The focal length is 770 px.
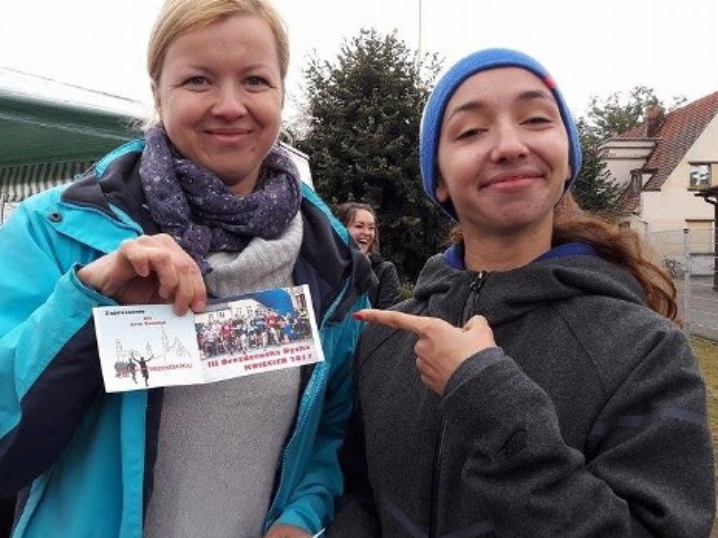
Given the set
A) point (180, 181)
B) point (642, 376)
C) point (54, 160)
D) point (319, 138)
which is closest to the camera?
point (642, 376)

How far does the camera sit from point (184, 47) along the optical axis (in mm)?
1512

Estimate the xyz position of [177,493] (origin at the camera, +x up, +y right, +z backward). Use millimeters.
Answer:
(-449, -362, -1532)

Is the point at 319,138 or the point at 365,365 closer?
the point at 365,365

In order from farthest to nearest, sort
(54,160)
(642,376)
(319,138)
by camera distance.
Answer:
(319,138), (54,160), (642,376)

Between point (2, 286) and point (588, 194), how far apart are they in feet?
63.8

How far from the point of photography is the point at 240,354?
1480 mm

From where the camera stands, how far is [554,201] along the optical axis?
1.55 m

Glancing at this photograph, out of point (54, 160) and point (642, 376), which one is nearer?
point (642, 376)

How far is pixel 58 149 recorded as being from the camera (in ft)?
17.9

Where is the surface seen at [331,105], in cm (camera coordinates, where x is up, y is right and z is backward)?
(266, -44, -1254)

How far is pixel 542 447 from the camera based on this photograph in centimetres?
118

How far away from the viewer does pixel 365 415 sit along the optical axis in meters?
1.66

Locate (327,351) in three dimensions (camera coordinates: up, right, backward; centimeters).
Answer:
(-19, -7, -175)

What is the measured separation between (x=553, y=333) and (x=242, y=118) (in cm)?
75

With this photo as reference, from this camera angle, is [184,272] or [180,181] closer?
[184,272]

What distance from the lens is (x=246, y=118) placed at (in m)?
1.59

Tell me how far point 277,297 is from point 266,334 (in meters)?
0.08

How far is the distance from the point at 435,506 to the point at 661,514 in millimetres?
423

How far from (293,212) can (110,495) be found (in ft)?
2.30

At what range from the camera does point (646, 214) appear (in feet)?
107

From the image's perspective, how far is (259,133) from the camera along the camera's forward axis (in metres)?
1.64

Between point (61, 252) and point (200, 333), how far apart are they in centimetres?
30
